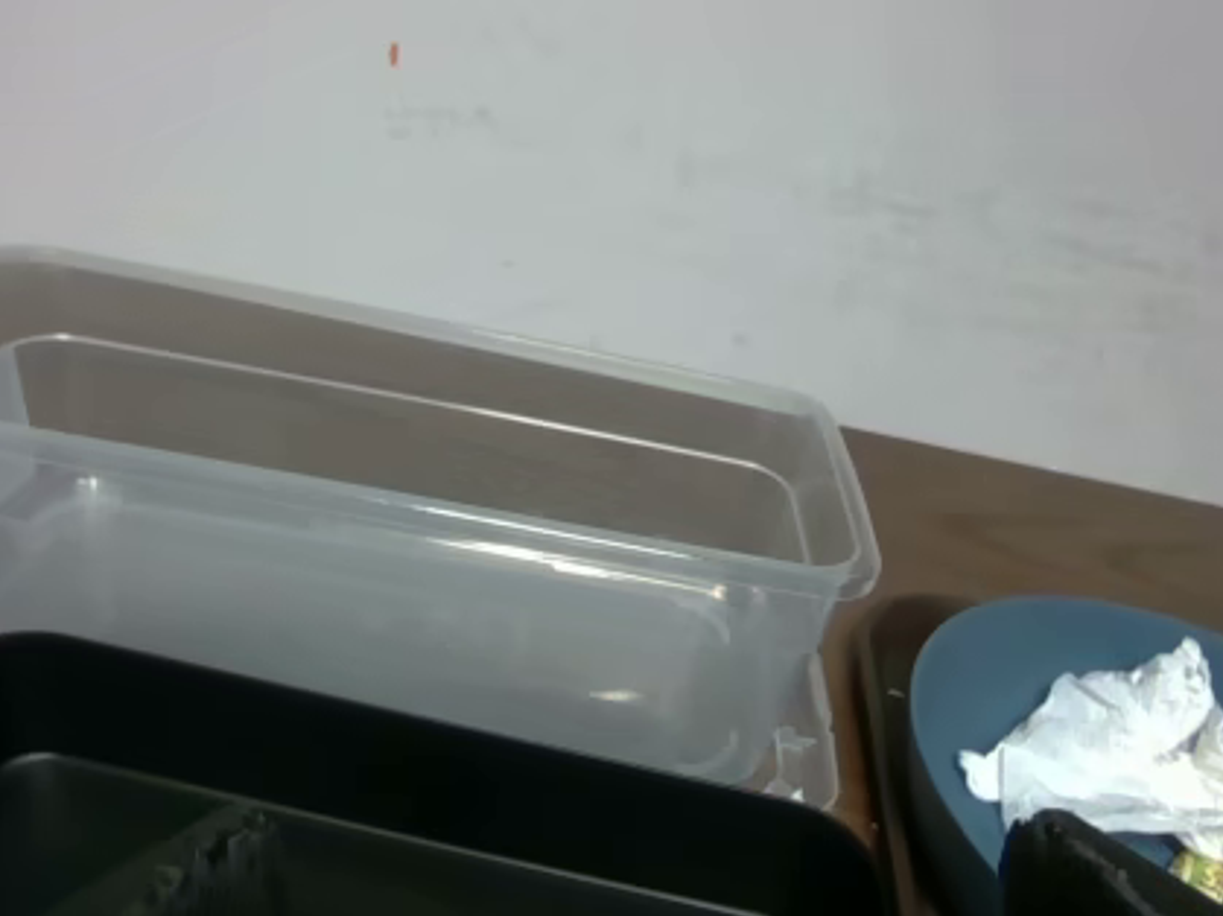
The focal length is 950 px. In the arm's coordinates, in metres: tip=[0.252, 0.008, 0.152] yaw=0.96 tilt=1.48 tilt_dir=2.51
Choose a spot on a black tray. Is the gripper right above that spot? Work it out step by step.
Black tray: at (550, 899)
Going straight down, the gripper lands: below the picture
Offset right in the picture: about 0.004 m
Offset up in the picture: about 0.115 m
Picture right, in the arm's axes = (cos(yaw), sin(yaw)) = (cos(0.96), sin(0.96)) = (0.574, 0.819)
Picture up, in the arm's axes = (-sin(yaw), cos(yaw)) = (-0.819, 0.574)
Move = offset right * picture right + offset up * picture up = 0.004 * (0.574, 0.819) + 0.115 * (-0.819, 0.574) = (-0.092, 0.069) m
Target = tip + move = (0.252, 0.008) + (-0.092, 0.069) = (0.160, 0.077) m
Distance to move = sqrt((-0.092)^2 + 0.069^2) = 0.115 m
Lined up (within 0.02 m)? 0.115 >= 0.02, so no
